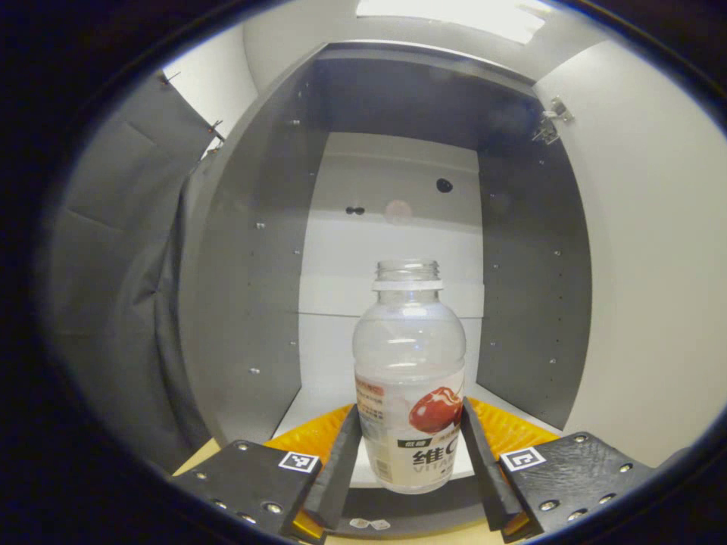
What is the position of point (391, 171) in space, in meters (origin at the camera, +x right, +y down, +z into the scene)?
(0.056, -0.256, 0.494)

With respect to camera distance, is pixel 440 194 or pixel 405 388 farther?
pixel 440 194

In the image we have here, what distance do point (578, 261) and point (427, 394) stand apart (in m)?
0.262

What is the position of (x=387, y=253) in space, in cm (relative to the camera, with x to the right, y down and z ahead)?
(4.5, -4.2, 46.4)

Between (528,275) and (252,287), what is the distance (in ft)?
1.233

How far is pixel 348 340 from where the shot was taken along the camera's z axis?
0.436 m

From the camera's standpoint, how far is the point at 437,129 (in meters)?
0.440

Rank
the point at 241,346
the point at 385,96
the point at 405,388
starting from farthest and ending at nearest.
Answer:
the point at 385,96 → the point at 241,346 → the point at 405,388

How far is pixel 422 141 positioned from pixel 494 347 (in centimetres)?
55.5

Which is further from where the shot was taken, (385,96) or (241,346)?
(385,96)

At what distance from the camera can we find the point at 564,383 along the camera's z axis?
0.630 feet

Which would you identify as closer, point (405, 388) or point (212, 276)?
point (405, 388)

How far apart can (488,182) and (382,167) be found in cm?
24.0

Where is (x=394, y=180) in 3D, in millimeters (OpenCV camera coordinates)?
(61, -228, 491)

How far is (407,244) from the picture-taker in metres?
0.468

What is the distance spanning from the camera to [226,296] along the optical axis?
0.176 meters

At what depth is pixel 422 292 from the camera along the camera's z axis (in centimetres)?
11.8

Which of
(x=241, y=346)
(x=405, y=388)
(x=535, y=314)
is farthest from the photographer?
(x=535, y=314)

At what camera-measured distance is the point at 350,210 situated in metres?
0.474

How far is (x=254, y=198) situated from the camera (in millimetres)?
210

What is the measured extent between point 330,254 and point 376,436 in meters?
0.386

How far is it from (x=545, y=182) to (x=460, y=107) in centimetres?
23.7

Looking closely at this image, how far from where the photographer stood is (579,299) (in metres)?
0.197
